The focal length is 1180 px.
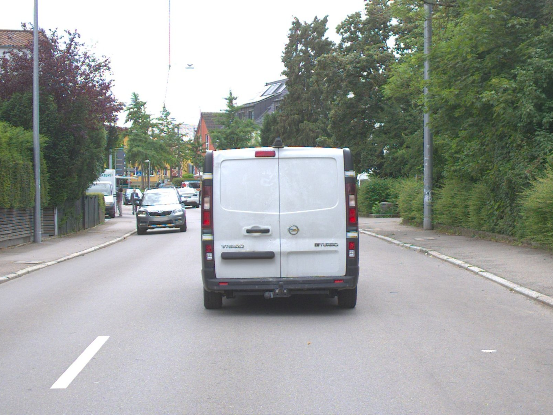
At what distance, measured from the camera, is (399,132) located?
55402 mm

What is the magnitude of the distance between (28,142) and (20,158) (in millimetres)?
1735

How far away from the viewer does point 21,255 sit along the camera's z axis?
92.2 feet

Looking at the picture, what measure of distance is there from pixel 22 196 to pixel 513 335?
19.8m

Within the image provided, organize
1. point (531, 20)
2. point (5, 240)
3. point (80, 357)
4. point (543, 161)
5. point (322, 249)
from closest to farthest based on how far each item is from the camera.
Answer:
point (80, 357)
point (322, 249)
point (543, 161)
point (531, 20)
point (5, 240)

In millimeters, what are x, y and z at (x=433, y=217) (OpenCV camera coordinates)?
(5322, 339, 40157)

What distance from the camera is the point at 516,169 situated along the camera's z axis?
26.8 m

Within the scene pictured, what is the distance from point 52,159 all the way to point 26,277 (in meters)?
13.7

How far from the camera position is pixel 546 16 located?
27.4 metres

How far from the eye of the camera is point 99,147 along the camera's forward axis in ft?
136

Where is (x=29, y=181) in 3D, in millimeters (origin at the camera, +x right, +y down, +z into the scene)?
(-6434, -673, 30851)

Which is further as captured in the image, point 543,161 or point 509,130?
point 509,130

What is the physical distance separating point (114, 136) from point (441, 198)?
12.1m

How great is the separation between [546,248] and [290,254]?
12234 mm

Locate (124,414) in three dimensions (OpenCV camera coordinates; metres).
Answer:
(-1.04, 1.41, 8.13)

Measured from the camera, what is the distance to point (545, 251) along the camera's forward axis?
23558mm

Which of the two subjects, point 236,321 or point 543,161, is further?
point 543,161

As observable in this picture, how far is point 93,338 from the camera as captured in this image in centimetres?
1229

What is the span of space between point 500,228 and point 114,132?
1730 centimetres

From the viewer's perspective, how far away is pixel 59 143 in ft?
124

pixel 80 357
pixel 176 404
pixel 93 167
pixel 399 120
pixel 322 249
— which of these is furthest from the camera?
pixel 399 120

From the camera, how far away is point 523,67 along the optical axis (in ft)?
89.6
